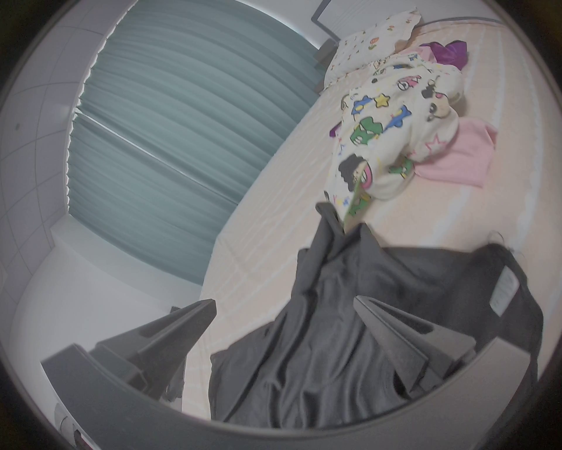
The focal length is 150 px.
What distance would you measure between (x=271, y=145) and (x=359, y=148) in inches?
52.68

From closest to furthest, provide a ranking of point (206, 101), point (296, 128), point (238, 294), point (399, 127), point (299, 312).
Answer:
point (399, 127) → point (299, 312) → point (238, 294) → point (296, 128) → point (206, 101)

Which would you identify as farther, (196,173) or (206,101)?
(196,173)

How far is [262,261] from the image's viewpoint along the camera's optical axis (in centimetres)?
39.8

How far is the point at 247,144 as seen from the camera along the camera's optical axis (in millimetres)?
1283

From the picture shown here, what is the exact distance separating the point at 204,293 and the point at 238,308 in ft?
1.966

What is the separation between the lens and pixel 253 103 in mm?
1093

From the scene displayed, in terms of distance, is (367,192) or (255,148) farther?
(255,148)

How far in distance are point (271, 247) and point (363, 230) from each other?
271 mm

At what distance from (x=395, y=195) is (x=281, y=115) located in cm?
140.0

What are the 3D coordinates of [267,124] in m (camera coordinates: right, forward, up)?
(-0.118, 1.212, 0.910)

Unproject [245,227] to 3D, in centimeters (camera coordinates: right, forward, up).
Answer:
(-17.0, 71.9, -0.9)

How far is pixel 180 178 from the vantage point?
134.0cm

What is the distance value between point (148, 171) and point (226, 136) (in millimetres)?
913

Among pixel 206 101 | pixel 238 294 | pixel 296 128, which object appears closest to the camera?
pixel 238 294

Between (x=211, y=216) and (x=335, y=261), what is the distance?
1691mm

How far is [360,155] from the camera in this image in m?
0.160

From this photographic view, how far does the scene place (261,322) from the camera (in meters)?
0.271

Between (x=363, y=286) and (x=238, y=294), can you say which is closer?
(x=363, y=286)

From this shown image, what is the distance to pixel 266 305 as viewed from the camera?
0.289m

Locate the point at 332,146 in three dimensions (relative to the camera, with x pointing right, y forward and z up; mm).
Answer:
(144, 378, 217)

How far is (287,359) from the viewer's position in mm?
173

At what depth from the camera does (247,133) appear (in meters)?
1.228
